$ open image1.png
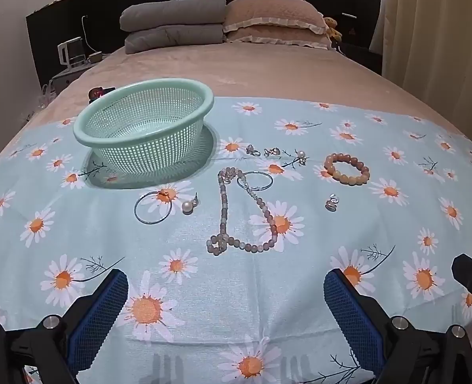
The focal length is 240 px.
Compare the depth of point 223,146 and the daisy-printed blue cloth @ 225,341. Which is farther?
Probably point 223,146.
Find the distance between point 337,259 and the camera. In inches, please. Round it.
Depth: 9 inches.
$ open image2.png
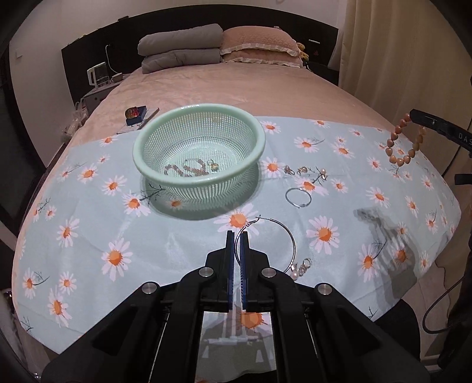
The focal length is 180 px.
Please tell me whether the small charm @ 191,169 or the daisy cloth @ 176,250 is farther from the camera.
I think the small charm.
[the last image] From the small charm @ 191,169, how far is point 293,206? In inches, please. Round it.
roughly 7 inches
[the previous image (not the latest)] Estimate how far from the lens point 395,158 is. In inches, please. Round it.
That's 15 inches.
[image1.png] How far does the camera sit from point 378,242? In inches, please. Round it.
Roughly 10 inches from the viewpoint.
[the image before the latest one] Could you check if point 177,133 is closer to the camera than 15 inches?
Yes
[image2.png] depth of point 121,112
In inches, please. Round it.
Depth: 21 inches.
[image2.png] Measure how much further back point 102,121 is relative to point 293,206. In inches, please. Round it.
Around 9 inches, I think.
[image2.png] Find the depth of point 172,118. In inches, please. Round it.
Roughly 13 inches.
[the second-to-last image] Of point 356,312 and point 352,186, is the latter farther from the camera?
Yes
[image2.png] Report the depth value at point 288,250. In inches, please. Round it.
I'd say 9 inches.
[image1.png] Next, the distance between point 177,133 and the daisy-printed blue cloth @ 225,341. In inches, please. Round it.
Looks like 9 inches.
